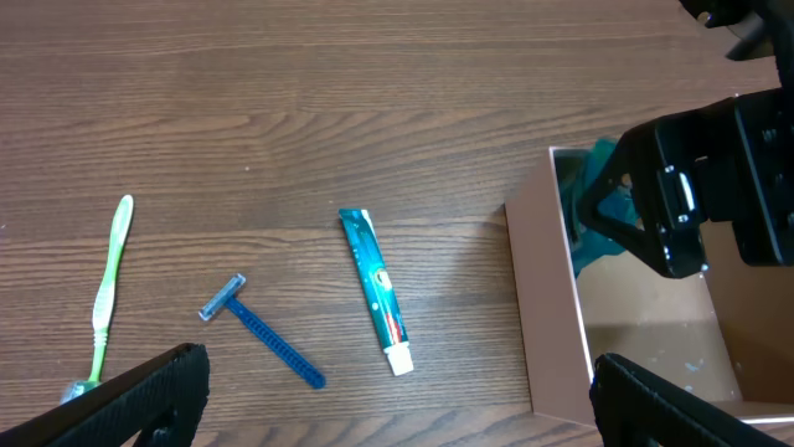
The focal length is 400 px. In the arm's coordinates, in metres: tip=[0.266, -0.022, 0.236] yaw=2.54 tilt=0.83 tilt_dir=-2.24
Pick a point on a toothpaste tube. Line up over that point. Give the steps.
Toothpaste tube: at (379, 292)
Going straight down, the gripper lands at: (372, 377)
Gap right in the image: about 0.003 m
Gap up in the image: about 0.064 m
Image right, in the arm's axes = (cos(yaw), sin(yaw)) = (cos(2.54), sin(2.54)) = (-0.824, 0.566)
Image up, in the arm's axes = (-sin(yaw), cos(yaw)) = (-0.566, -0.824)
Move = gap right * image right + gap up * image up = 0.003 * (-0.824, 0.566) + 0.064 * (-0.566, -0.824) = (-0.039, -0.051) m
Target = tip + move = (0.266, -0.022) + (-0.039, -0.051) = (0.227, -0.073) m
Length of the move = sqrt((-0.039)^2 + (-0.051)^2) = 0.064 m
Already lined up (within 0.02 m)? 0.064 >= 0.02, so no
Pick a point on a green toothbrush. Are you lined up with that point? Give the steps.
Green toothbrush: at (106, 296)
Going straight down, the gripper lands at: (372, 377)
Gap right in the image: about -0.219 m
Gap up in the image: about 0.057 m
Image right, in the arm's axes = (cos(yaw), sin(yaw)) = (cos(2.54), sin(2.54)) = (-0.824, 0.566)
Image up, in the arm's axes = (-sin(yaw), cos(yaw)) = (-0.566, -0.824)
Move = gap right * image right + gap up * image up = -0.219 * (-0.824, 0.566) + 0.057 * (-0.566, -0.824) = (0.148, -0.171) m
Target = tip + move = (0.266, -0.022) + (0.148, -0.171) = (0.414, -0.193) m
Length of the move = sqrt(0.148^2 + (-0.171)^2) = 0.226 m
Lined up (within 0.02 m)? 0.226 >= 0.02, so no
